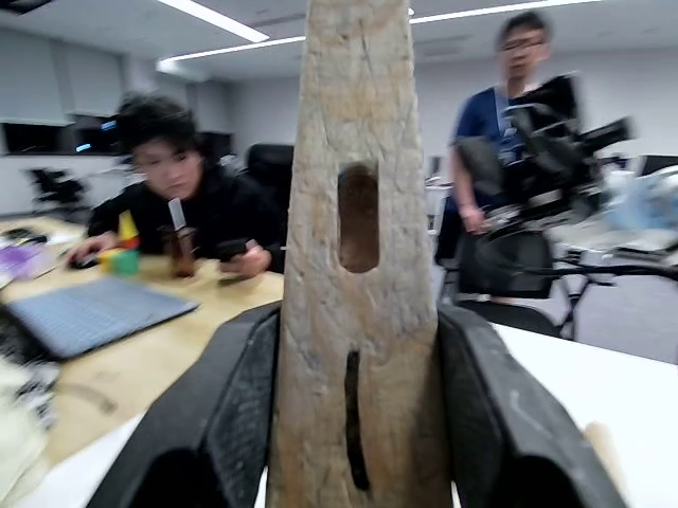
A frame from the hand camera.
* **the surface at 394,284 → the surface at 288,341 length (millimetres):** 30
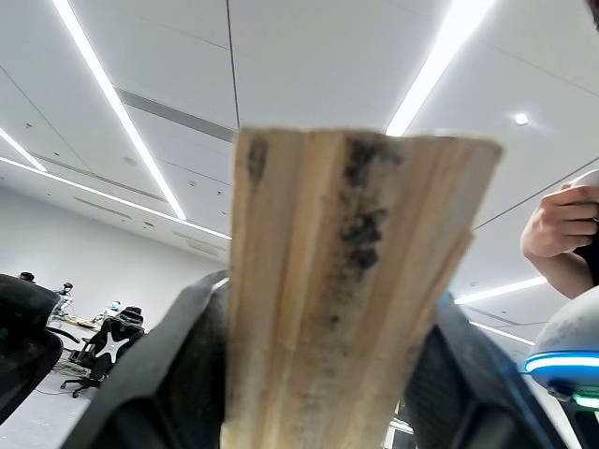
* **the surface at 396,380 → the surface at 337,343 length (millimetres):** 18
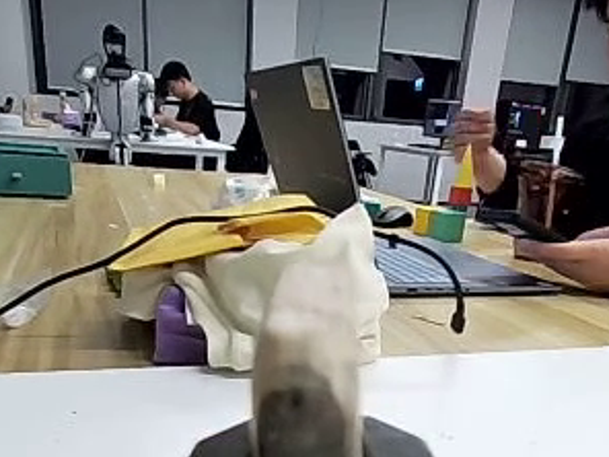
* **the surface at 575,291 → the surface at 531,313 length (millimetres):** 137
